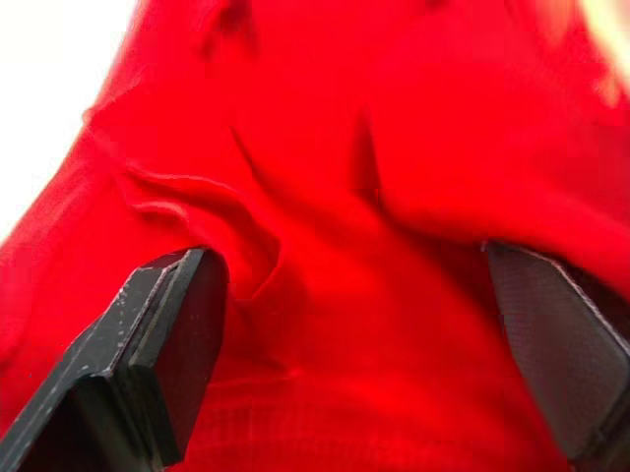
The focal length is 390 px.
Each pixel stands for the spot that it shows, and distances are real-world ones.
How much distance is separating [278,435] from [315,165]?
0.071 metres

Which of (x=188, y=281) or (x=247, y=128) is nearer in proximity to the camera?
(x=188, y=281)

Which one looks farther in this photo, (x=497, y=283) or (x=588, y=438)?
(x=497, y=283)

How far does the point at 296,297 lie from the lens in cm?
9.7

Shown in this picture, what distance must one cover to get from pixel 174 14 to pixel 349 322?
0.123 metres

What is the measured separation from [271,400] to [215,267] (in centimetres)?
3.8

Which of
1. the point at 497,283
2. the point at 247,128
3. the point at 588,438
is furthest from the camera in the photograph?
the point at 247,128

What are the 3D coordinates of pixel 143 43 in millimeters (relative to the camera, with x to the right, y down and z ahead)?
(-59, -66, 131)

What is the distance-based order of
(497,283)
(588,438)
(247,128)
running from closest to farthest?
(588,438) → (497,283) → (247,128)

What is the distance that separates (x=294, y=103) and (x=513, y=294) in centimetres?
8.4

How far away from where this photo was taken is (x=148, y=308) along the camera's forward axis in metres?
0.064

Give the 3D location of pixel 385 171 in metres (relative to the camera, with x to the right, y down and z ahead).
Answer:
(0.018, -0.016, 0.100)

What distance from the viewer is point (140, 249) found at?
105 mm

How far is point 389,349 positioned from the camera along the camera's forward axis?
9.6 cm

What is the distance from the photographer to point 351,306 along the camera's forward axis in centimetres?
9.9

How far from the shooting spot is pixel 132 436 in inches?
2.37

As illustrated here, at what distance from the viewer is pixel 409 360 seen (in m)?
0.094

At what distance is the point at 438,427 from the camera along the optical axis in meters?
0.086

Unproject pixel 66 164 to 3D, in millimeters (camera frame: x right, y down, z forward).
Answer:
(-77, -21, 117)

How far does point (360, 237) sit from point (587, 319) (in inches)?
2.11

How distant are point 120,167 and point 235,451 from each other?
81 millimetres

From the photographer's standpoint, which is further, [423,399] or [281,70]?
[281,70]

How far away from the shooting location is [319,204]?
0.345 feet
